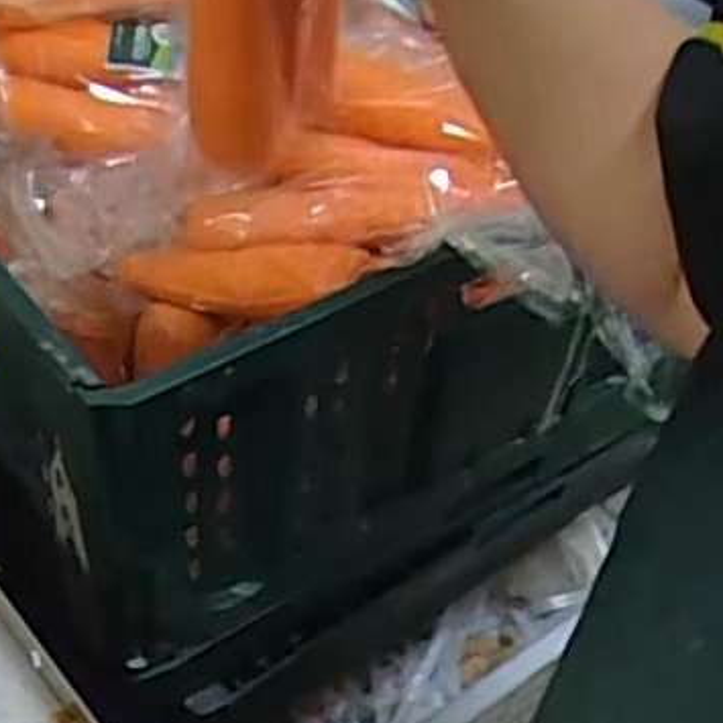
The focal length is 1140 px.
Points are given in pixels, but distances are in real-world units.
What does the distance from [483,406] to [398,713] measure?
20.28 inches

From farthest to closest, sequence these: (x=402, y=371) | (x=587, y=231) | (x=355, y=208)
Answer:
(x=402, y=371)
(x=355, y=208)
(x=587, y=231)

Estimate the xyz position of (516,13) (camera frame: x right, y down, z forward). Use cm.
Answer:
(5.6, -12.7, 42.5)

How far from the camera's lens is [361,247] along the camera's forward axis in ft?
2.007

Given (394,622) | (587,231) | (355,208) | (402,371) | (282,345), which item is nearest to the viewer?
(587,231)

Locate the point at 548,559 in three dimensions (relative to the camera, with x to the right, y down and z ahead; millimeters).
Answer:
(191, 203, 1192)

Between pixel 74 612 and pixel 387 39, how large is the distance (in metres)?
0.411

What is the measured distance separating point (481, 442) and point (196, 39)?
0.352 meters

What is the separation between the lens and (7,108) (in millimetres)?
671

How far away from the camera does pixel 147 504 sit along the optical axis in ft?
1.941

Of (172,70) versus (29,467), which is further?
(172,70)

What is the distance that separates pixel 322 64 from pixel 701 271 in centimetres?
23.5

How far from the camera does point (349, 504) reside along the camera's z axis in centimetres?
72.7

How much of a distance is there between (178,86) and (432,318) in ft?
0.705

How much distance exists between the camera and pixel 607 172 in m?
0.479

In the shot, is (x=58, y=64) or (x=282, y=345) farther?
(x=58, y=64)

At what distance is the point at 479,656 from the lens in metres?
1.184

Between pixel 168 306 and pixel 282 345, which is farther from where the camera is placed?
pixel 168 306

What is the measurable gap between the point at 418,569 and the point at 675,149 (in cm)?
42.3

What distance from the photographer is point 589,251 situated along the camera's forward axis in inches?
19.60

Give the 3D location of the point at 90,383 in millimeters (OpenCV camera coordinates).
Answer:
(-125, 10, 518)

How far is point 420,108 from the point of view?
2.158 ft

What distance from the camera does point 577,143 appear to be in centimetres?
46.9
